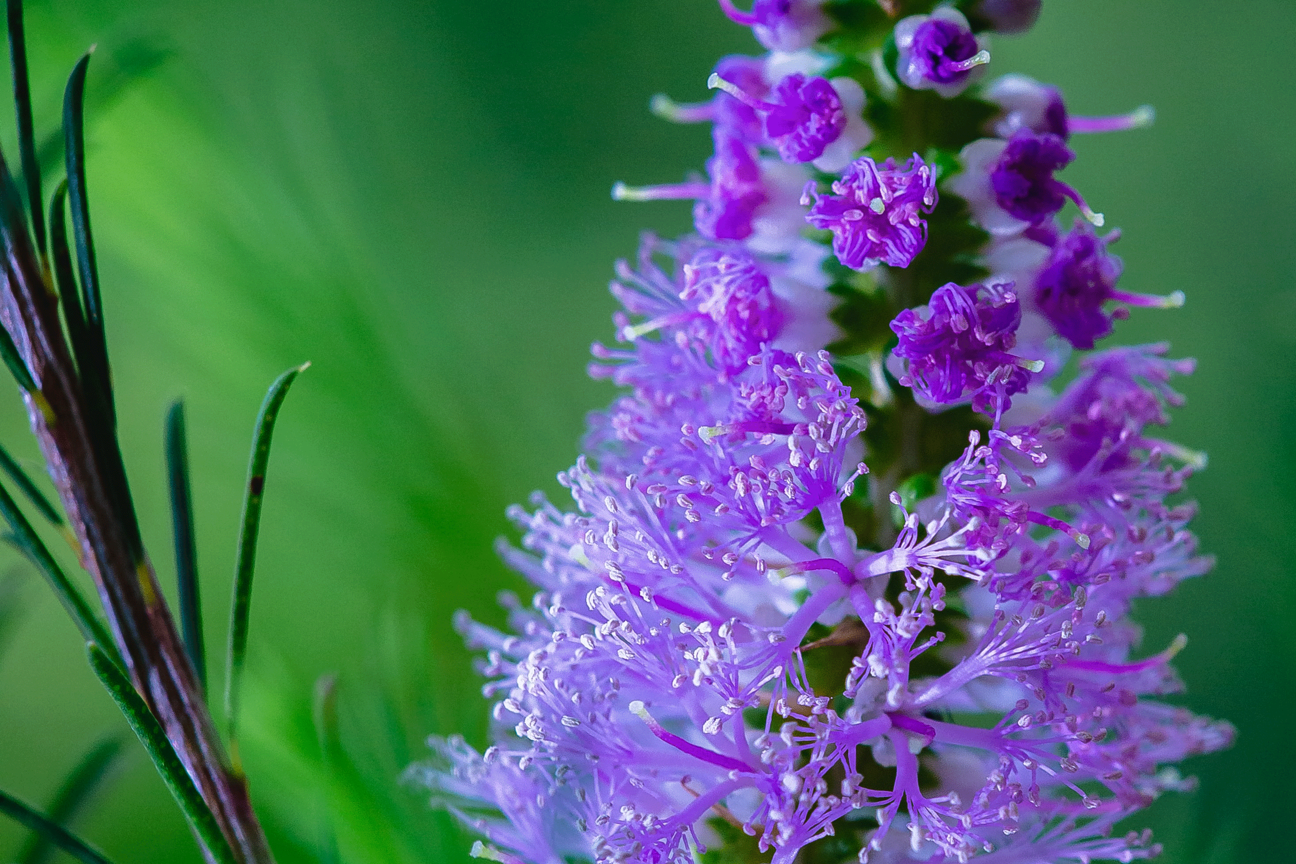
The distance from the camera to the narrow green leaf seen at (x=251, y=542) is 9.3 cm.
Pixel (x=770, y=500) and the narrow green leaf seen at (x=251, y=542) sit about 2.2 cm from each other.
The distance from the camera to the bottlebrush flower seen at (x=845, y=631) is 10.9 cm.
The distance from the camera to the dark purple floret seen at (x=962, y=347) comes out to 10.3 cm.
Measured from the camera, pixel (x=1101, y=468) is 11.3 cm away.
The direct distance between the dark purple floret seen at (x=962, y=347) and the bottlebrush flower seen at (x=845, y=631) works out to 1.5 cm.
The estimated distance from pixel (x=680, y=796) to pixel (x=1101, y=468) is 2.5 cm.
